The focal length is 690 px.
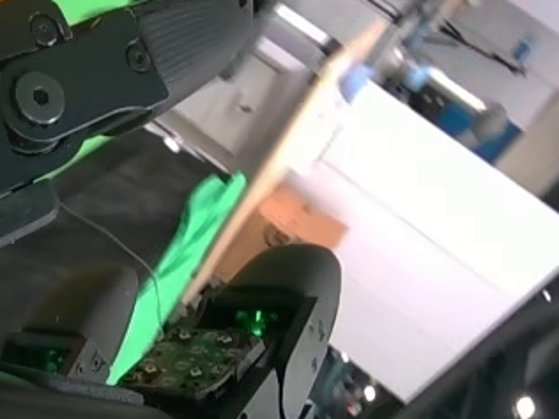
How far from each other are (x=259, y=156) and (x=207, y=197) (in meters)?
1.018

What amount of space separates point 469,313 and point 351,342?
544mm

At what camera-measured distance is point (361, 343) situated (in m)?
3.022

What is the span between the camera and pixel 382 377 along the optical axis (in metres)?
3.069

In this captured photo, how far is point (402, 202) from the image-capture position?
8.582ft

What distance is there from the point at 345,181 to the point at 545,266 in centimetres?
76.5

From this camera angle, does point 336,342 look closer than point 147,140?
No

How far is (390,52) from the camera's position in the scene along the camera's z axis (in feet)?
8.473

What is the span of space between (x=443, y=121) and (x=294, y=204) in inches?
30.19

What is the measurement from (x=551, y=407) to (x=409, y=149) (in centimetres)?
261.0

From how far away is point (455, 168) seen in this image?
8.164 feet

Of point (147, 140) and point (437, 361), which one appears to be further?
point (437, 361)

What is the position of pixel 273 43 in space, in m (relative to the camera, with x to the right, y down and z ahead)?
(-0.025, -0.517, 2.216)

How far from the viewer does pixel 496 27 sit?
14.339 ft

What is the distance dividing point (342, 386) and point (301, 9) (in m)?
3.771

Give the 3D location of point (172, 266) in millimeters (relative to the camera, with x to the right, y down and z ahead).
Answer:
(-207, 110, 1308)

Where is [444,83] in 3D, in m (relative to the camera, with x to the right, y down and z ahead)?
(0.650, -0.495, 2.885)

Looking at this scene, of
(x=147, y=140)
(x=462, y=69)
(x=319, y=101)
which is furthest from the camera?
(x=462, y=69)

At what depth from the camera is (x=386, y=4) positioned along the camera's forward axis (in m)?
2.435

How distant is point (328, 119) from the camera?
94.29 inches

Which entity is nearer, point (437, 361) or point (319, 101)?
point (319, 101)

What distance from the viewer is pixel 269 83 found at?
2287mm

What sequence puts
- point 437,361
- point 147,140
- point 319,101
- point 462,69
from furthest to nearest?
point 462,69 → point 437,361 → point 319,101 → point 147,140
